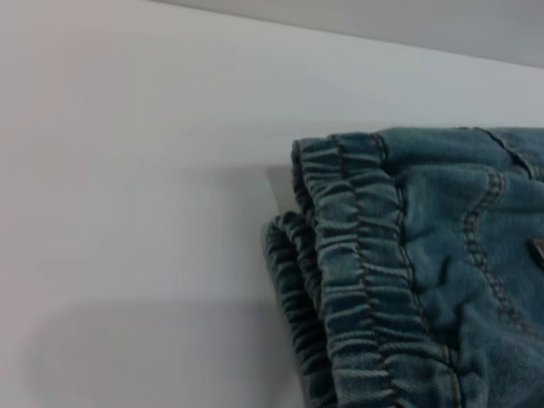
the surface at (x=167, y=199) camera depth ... 0.240 m.
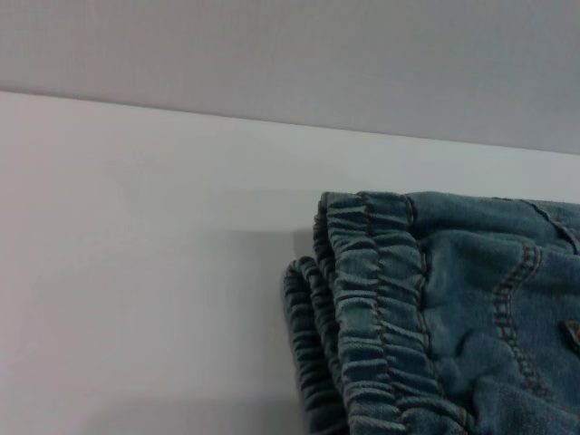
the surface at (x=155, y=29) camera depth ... 0.307 m.
